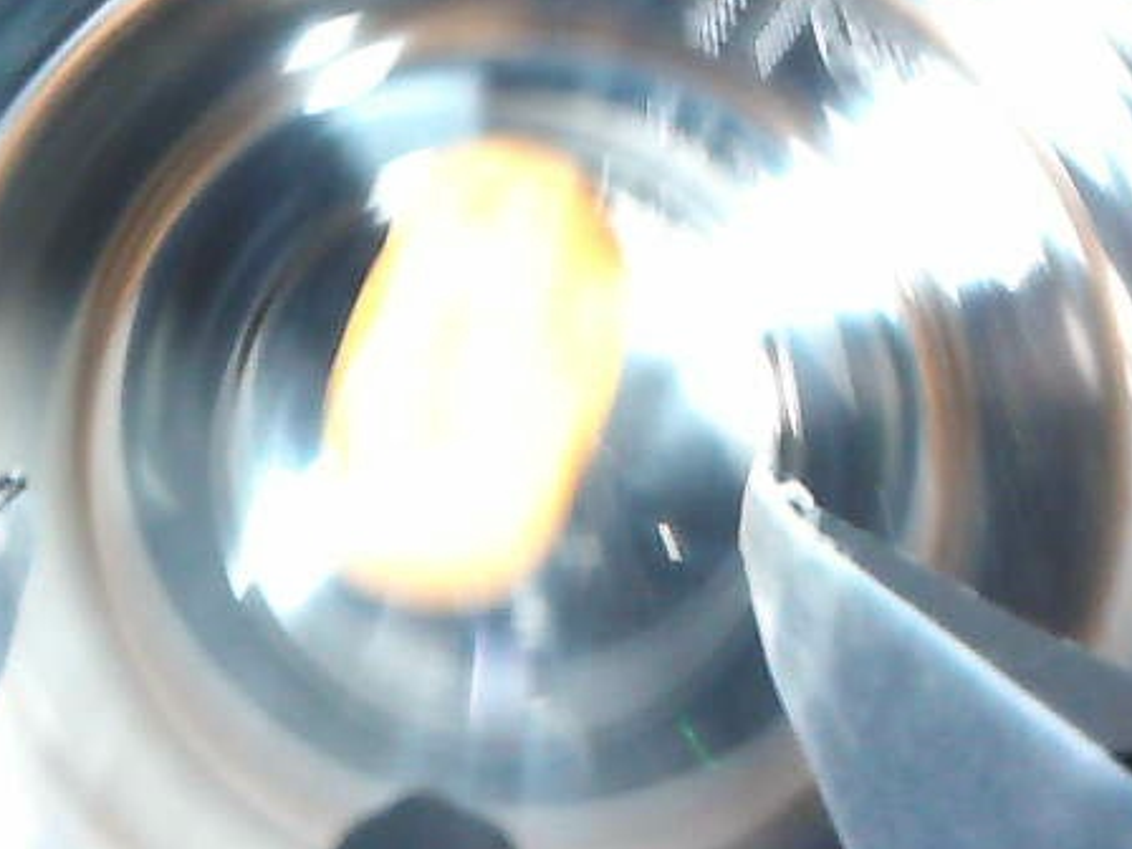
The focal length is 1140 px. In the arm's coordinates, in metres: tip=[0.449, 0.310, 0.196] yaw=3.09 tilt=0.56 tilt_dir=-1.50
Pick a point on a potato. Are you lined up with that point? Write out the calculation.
Potato: pixel (471, 377)
Going straight down, the gripper lands at: (440, 503)
Gap right in the picture: about 0.007 m
Gap up in the picture: about 0.025 m
Picture right, in the arm's axes = (cos(yaw), sin(yaw)) = (cos(3.09), sin(3.09)) = (-0.999, 0.052)
Picture up, in the arm's axes = (-sin(yaw), cos(yaw)) = (-0.052, -0.999)
Move = gap right * picture right + gap up * picture up = 0.007 * (-0.999, 0.052) + 0.025 * (-0.052, -0.999) = (-0.008, -0.025) m
Target = tip + move = (0.449, 0.310) + (-0.008, -0.025) = (0.441, 0.285) m
Distance to move = sqrt((-0.008)^2 + (-0.025)^2) = 0.026 m
Lined up (within 0.02 m)? 0.026 >= 0.02, so no
